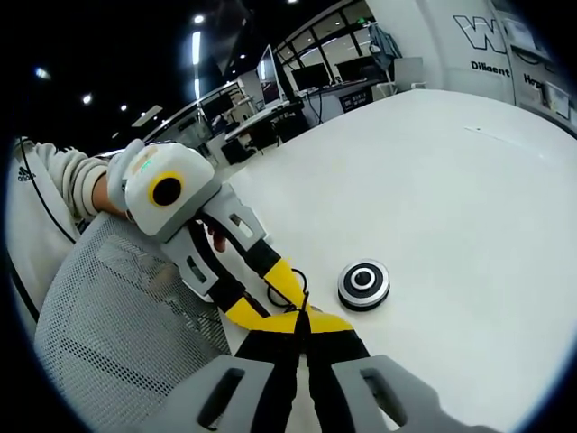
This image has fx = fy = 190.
From the look of it, pixel x=251, y=108 is 398.8 cm from the camera.
The distance from the camera to pixel x=389, y=294 is 13.6 cm.
Along the camera's viewing axis, pixel x=398, y=182 is 23.1 cm out.
In this image, pixel x=421, y=242 is behind pixel x=205, y=162 by roughly 2.6 cm.
The z-distance from the camera to pixel x=398, y=210 is 19.7 cm.
The estimated depth of pixel x=325, y=249 from the camera is 20.0 cm.
